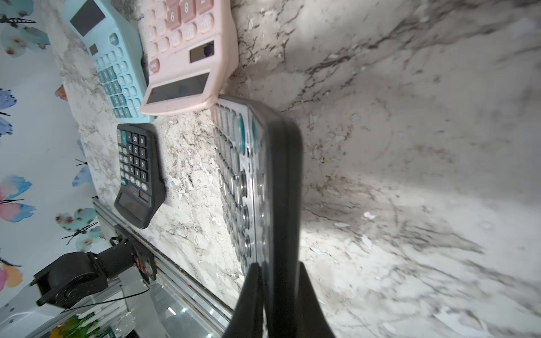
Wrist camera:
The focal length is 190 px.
- What's the camera depth reading for the pink calculator at [187, 53], in inches?
- 6.3 inches.
- Quick one: depth of point [150, 138], in inches?
- 10.8 inches.
- Quick check: how far is point [299, 56] from point [130, 182], in inches?
- 13.5 inches.
- From the camera's point of view, is point [299, 56] or point [160, 236] farther away?
- Point [160, 236].
- What distance separates point [150, 138] from the pink calculator at [187, 53], in inches?
- 6.4 inches.
- How far back from the lens is point [347, 326], in inches?
- 7.0 inches.
